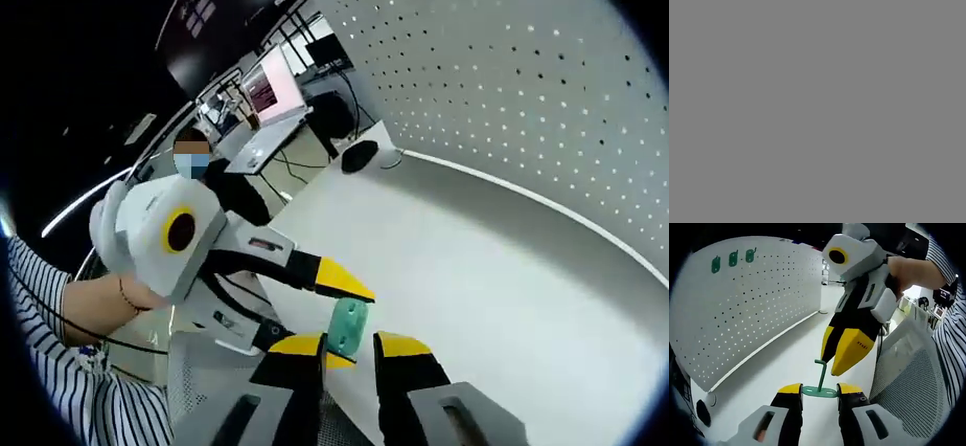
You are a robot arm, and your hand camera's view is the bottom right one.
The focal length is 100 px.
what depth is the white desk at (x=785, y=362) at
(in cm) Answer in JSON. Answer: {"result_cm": 27.6}
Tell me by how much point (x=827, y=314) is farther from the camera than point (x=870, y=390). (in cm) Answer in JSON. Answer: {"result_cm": 35.7}
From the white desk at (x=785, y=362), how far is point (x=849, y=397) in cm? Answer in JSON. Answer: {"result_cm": 24.3}
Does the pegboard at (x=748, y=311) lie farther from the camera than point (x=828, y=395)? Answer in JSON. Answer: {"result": true}
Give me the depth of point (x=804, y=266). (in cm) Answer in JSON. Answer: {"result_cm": 34.9}
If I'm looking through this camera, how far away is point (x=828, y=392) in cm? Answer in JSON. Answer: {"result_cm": 10.1}
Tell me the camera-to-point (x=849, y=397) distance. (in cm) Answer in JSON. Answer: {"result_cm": 7.0}
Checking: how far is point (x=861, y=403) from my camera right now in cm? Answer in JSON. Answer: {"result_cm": 6.0}
